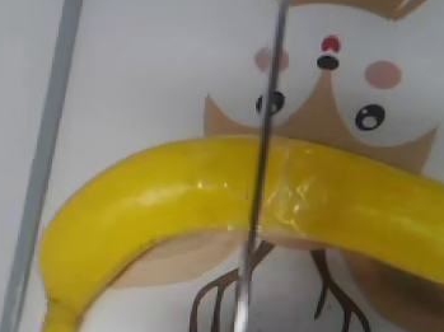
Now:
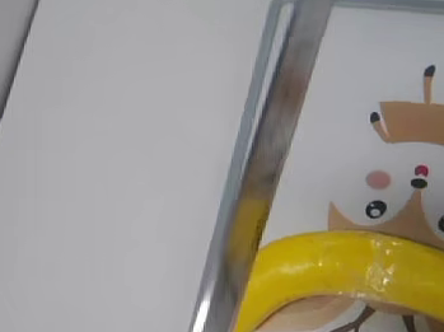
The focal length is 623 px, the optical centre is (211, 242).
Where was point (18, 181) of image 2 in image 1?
out of view
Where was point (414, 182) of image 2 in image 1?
[321, 61]
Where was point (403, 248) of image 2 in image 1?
[318, 157]
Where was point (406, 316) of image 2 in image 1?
[316, 251]
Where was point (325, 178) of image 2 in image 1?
[196, 60]
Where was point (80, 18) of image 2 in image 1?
out of view
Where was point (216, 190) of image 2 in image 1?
[37, 82]
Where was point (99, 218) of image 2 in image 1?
out of view
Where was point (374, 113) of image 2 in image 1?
out of view
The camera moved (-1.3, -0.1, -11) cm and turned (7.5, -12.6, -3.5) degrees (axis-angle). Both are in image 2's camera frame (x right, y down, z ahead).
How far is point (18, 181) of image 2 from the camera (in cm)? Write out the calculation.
Match in image 1: out of view, so can't triangulate
Depth ≈ 43.3 cm
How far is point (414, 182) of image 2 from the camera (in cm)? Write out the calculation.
Match in image 1: (321, 61)
Lens distortion: small
Corrected for the turn = (321, 61) rotated by (-7.5, 12.6, 3.5) degrees = (474, 149)
Disparity in x = 474 - 414 = 60 px
Pixels from centre = 474 - 211 = 263 px
Depth = (focal length × move right - pixels from centre × move ahead) / disparity = (623 × (-1.3) - 263 × (-11)) / 60 = (-809.9 - (-2893)) / 60 = 2083.1 / 60 = 34.7 cm
